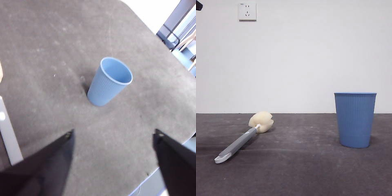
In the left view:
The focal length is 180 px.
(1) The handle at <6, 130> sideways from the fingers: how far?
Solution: left 0.185 m
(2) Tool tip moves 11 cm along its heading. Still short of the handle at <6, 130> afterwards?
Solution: yes
